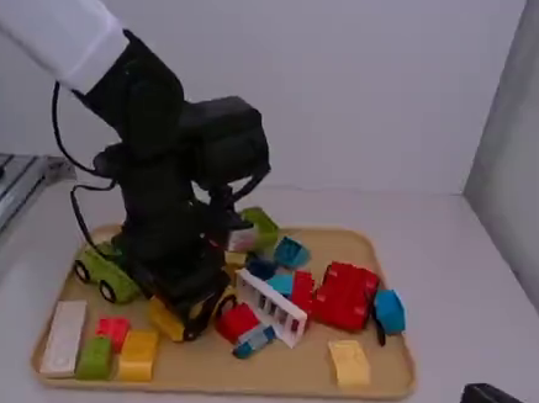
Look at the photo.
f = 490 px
Which one is more in the foreground, the yellow block at (350, 362) or the dark wheel at (106, 291)? Answer: yellow block
gripper aperture needed for the yellow block at (350, 362), in inches? Leave out the unit. Answer: 1.3
Between the yellow block at (350, 362) and the dark wheel at (106, 291), how far is it, in inches? Leave out the unit. Answer: 10.9
Estimate depth: the red block at (238, 322). Report lengths in inches. Leave out the unit. Answer: 19.7
